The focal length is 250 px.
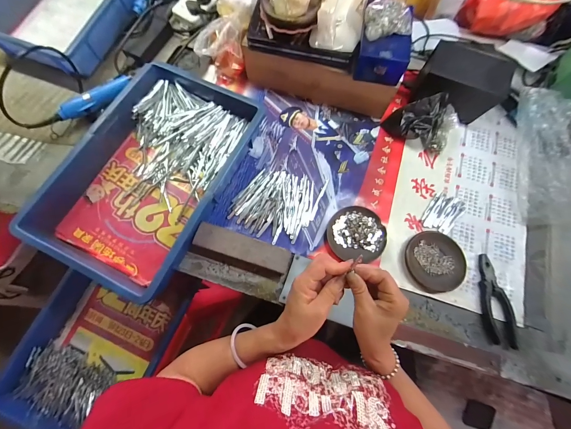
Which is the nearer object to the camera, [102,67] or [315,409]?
[315,409]

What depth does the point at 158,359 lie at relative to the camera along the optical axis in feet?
1.851

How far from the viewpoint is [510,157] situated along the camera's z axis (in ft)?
1.907

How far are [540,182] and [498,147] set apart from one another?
0.374 feet

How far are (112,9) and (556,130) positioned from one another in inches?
41.45

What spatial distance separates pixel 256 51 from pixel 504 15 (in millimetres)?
618

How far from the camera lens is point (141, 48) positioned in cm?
61.9

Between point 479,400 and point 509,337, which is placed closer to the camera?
point 509,337

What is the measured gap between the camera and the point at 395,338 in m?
0.459

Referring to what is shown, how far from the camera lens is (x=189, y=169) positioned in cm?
54.5

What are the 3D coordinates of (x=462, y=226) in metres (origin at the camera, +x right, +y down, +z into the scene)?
(0.371, 0.025, 0.532)

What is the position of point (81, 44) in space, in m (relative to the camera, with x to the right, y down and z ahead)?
(-0.461, -0.383, 0.573)

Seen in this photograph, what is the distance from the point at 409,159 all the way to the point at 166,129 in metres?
0.543

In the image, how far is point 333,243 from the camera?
503 mm

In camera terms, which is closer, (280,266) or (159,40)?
(280,266)

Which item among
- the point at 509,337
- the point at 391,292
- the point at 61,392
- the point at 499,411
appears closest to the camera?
the point at 391,292

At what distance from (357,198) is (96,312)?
0.693 m

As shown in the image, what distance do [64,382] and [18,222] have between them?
36.4 cm

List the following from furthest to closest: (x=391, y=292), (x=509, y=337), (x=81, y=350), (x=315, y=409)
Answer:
(x=81, y=350) > (x=509, y=337) > (x=391, y=292) > (x=315, y=409)

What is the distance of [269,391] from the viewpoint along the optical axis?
27.9cm

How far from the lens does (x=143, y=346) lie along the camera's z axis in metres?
0.610

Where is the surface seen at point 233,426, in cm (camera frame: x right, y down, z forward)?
(-4.8, 19.6, 23.6)

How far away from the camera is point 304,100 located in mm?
622
